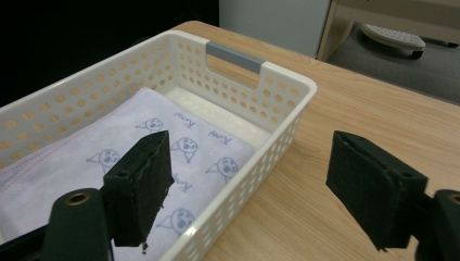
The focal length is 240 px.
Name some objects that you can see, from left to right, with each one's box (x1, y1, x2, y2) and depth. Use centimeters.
white plastic basket: [0, 30, 317, 260]; 32.9 cm
white printed cloth: [0, 88, 253, 261]; 22.8 cm

